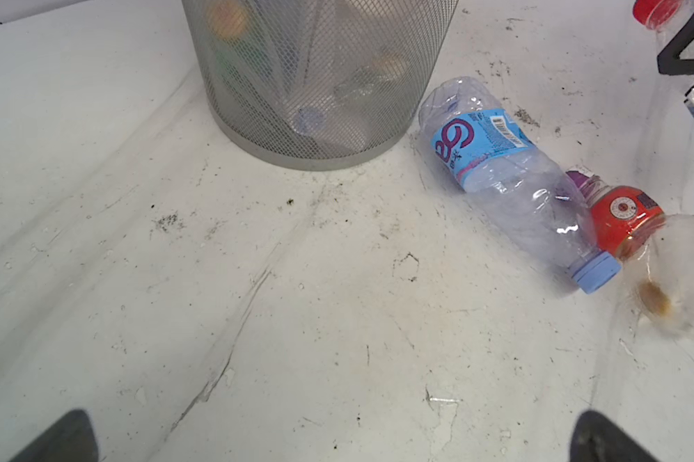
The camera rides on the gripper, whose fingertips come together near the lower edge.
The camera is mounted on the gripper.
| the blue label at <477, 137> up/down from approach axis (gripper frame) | down: 6.0 centimetres |
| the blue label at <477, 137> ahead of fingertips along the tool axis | 29.1 centimetres |
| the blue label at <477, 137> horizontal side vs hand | right |
